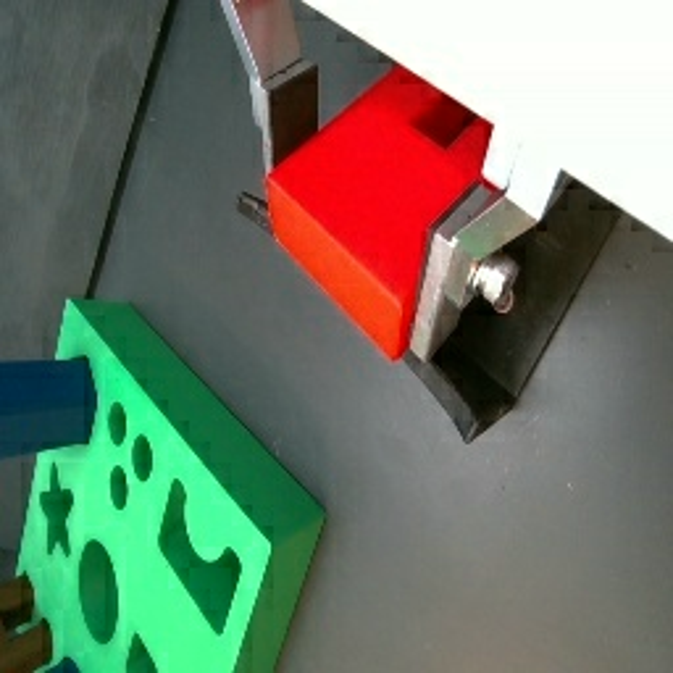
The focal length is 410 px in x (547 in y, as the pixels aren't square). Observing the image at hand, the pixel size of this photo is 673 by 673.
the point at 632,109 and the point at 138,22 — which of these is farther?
the point at 138,22

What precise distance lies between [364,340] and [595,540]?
125 millimetres

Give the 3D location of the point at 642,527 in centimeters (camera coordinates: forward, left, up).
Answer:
(16.0, -12.3, -5.5)

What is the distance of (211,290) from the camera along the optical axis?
0.970 feet

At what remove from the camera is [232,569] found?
10.18 inches

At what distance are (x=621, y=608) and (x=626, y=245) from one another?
4.30 inches

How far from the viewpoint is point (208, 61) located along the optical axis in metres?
0.300

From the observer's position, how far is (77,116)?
33.0cm

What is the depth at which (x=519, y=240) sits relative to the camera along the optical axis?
7.08 inches

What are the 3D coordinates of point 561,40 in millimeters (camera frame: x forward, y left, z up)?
(60, -34, 33)

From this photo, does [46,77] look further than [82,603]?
Yes

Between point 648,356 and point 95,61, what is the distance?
1.265ft

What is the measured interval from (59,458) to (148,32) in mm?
258

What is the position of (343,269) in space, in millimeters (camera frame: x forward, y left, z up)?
(140, -5, 18)

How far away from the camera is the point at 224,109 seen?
291 millimetres

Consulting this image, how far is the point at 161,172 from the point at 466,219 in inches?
11.43

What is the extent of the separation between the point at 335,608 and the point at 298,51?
21.5cm

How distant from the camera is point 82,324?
0.299 metres

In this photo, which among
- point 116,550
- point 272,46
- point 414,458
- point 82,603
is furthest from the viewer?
point 82,603

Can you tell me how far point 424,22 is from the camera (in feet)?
0.253

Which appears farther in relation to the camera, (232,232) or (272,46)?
(232,232)

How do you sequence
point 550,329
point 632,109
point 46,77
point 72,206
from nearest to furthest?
1. point 632,109
2. point 550,329
3. point 46,77
4. point 72,206

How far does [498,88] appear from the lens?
7.1cm
